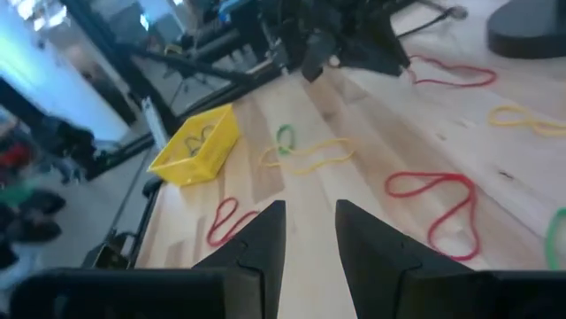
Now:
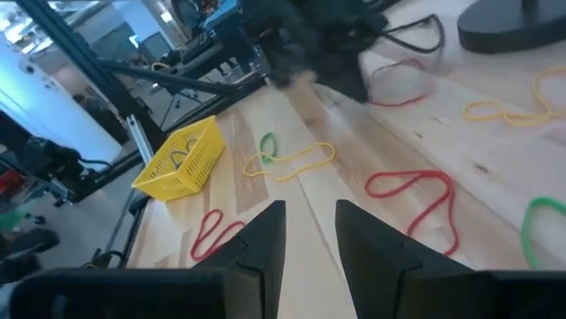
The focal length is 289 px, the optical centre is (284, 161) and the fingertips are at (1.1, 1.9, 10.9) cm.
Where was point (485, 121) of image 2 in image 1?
[512, 128]
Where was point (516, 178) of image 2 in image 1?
[542, 187]
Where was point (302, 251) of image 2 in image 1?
[318, 244]
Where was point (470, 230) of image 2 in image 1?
[492, 236]
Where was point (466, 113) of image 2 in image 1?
[491, 118]
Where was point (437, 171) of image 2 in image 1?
[459, 175]
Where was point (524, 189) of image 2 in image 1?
[551, 198]
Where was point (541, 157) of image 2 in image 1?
out of view
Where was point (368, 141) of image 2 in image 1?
[388, 139]
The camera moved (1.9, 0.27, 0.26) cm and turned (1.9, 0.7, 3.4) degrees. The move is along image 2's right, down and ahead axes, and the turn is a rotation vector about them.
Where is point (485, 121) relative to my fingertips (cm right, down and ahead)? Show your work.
In image 1: (512, 128)
Lens distortion: small
Without the rotation = (512, 128) rotated by (-1.9, -0.7, -3.4) degrees = (503, 125)
Shift in x = 503 - 485 = 18 px
Pixels from centre = 503 - 284 = 219 px
Depth = (focal length · move right - pixels from centre · move ahead) / shift = (289 · 1.9 - 219 · 0.26) / 18 = (549.1 - 56.94) / 18 = 492.16 / 18 = 27.3 cm
Right of the camera ≈ 19.3 cm
Down from the camera ≈ -3.8 cm
Offset = (right, down, depth) - fingertips = (19.3, -3.8, 27.3) - (1.1, 1.9, 10.9) = (18.2, -5.7, 16.4) cm
Would closing now pinch that exact spot? no
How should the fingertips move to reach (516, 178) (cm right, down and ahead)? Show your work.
In image 1: (542, 187)
Lens distortion: small
Without the rotation = (542, 187) rotated by (-1.9, -0.7, -3.4) degrees = (538, 181)
Shift in x = 538 - 516 = 22 px
Pixels from centre = 538 - 284 = 254 px
Depth = (focal length · move right - pixels from centre · move ahead) / shift = (289 · 1.9 - 254 · 0.26) / 22 = (549.1 - 66.04) / 22 = 483.06 / 22 = 22.0 cm
Right of the camera ≈ 17.9 cm
Down from the camera ≈ 1.3 cm
Offset = (right, down, depth) - fingertips = (17.9, 1.3, 22.0) - (1.1, 1.9, 10.9) = (16.8, -0.6, 11.1) cm
Would closing now pinch that exact spot? no
